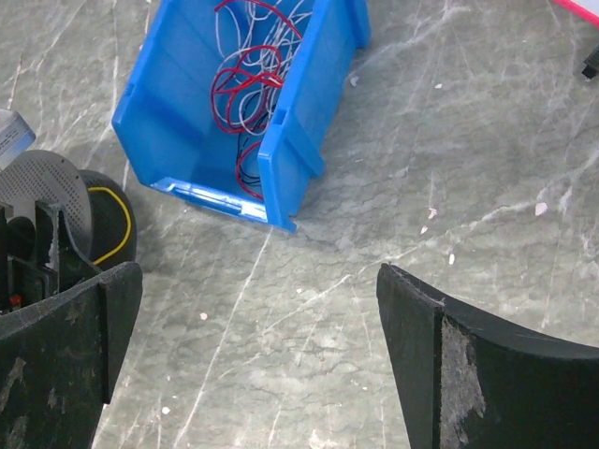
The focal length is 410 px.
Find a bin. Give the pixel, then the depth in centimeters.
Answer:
(188,122), 39.3 centimeters

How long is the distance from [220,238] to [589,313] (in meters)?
0.304

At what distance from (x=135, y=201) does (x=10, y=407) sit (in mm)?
394

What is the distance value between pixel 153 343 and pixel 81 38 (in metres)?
0.420

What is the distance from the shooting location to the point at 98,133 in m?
0.478

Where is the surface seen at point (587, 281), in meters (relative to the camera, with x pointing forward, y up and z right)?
(0.302, -0.041, 0.206)

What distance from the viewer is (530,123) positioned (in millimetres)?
337

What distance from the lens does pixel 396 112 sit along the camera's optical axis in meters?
0.372

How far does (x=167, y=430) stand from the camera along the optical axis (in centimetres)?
37.1

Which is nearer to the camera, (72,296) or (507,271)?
(72,296)

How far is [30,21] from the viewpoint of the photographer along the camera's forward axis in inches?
22.46

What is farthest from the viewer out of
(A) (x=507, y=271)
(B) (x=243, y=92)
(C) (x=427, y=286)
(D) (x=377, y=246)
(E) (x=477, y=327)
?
(B) (x=243, y=92)

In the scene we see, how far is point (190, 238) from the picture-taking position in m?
0.408

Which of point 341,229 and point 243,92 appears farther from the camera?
point 243,92

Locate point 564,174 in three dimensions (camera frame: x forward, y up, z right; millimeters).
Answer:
(322, 38, 203)

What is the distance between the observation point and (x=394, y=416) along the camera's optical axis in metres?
0.319

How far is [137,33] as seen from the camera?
0.495m

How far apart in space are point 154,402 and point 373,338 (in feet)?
0.718
